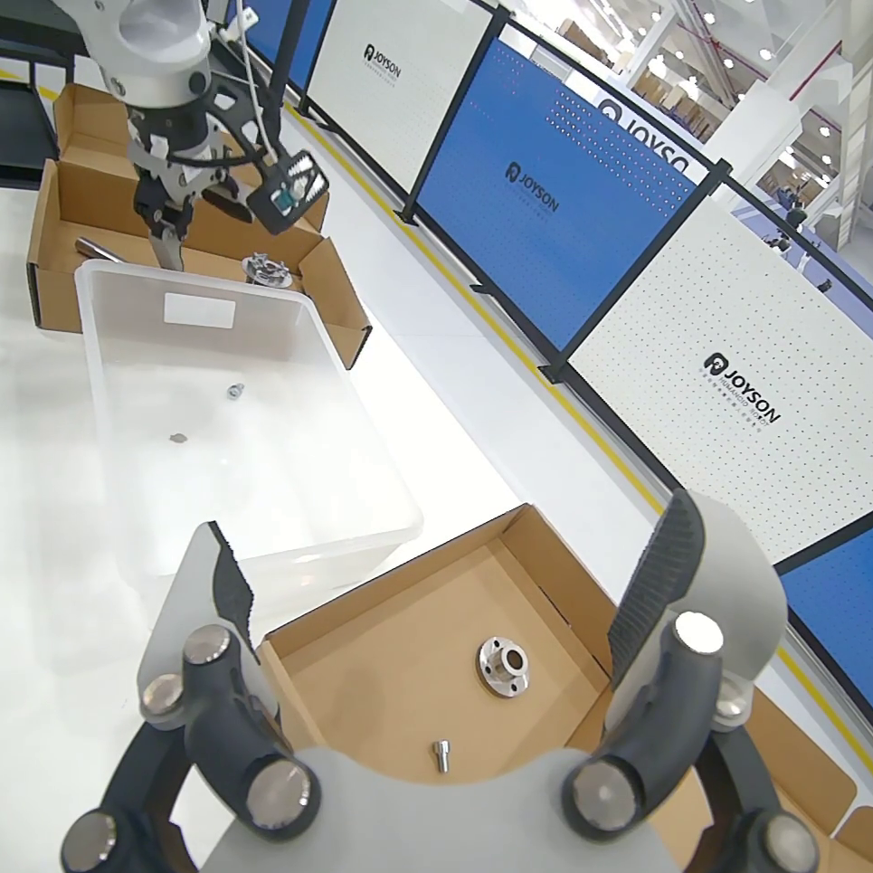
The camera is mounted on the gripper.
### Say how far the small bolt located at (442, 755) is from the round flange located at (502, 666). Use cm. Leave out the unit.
9

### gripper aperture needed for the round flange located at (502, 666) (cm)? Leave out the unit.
5

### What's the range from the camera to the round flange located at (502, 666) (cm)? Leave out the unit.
37

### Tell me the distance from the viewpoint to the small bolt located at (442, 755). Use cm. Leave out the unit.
31

